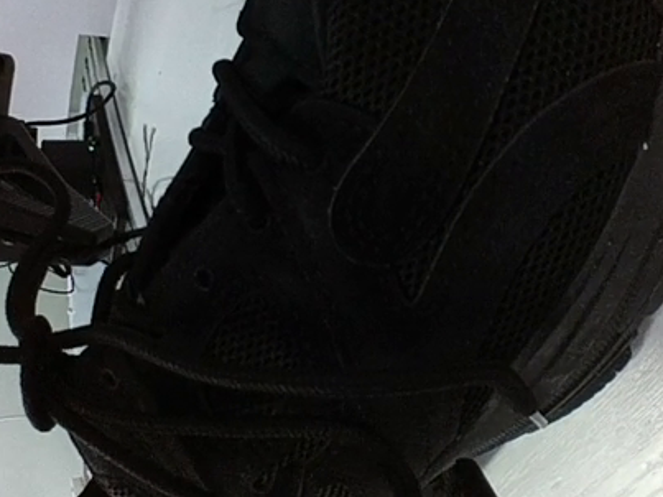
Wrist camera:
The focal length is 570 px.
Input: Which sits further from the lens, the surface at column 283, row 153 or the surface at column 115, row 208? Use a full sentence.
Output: Comparing the surface at column 115, row 208 with the surface at column 283, row 153, the object at greater depth is the surface at column 115, row 208.
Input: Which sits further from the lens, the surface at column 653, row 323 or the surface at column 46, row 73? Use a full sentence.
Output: Comparing the surface at column 46, row 73 with the surface at column 653, row 323, the object at greater depth is the surface at column 46, row 73.
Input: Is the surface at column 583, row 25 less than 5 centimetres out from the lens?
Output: no
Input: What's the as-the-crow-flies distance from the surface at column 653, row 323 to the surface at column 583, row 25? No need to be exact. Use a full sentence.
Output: The segment joining the surface at column 653, row 323 and the surface at column 583, row 25 has a length of 7 centimetres.
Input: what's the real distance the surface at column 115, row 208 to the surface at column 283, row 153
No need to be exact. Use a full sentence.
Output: Measured in 3D, the distance from the surface at column 115, row 208 to the surface at column 283, row 153 is 43 centimetres.
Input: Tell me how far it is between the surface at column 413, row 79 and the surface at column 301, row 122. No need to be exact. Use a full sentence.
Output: Taking depth into account, the surface at column 413, row 79 and the surface at column 301, row 122 are 2 centimetres apart.
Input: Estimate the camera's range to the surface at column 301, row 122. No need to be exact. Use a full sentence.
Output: The depth at the surface at column 301, row 122 is 9 centimetres.
